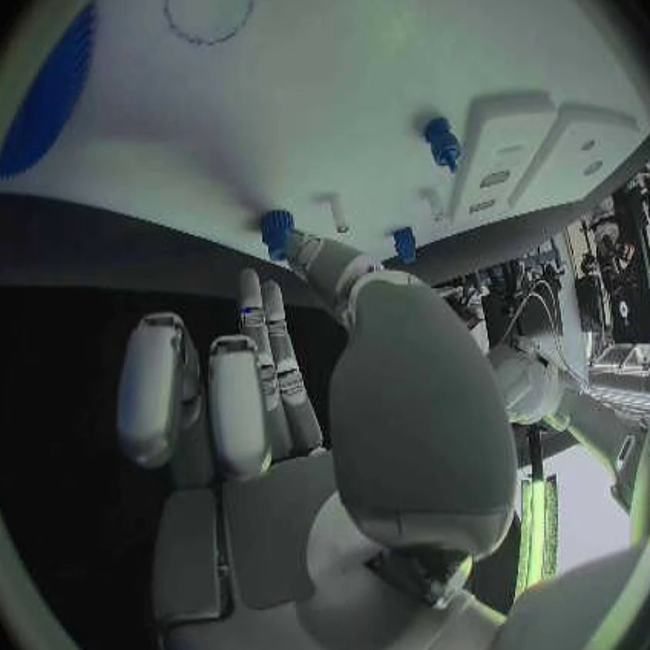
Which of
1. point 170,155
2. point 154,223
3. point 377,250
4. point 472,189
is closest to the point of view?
point 170,155

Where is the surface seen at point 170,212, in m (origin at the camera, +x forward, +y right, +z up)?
(0.090, -0.085, 0.051)

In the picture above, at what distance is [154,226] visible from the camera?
3.66 inches

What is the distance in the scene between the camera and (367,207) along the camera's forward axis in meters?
0.15

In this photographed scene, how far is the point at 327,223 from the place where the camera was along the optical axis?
154 mm

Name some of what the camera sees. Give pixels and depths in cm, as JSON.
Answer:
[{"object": "small blue peg", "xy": [278, 229], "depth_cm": 11.9}]

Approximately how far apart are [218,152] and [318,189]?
61mm

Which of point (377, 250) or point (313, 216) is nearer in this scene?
point (313, 216)

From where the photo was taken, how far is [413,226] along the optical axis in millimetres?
188

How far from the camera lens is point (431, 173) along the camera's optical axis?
11.7 centimetres

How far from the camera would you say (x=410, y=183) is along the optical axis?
126 millimetres

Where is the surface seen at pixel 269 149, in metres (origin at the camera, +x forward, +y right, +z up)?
(0.080, -0.026, 0.065)

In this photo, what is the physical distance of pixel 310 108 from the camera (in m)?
0.07

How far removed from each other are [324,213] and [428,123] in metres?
0.08

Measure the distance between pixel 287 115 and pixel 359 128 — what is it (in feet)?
0.11

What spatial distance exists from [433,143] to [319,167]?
0.06 meters

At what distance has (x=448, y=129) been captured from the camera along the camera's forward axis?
7.8 cm

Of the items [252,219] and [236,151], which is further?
[252,219]
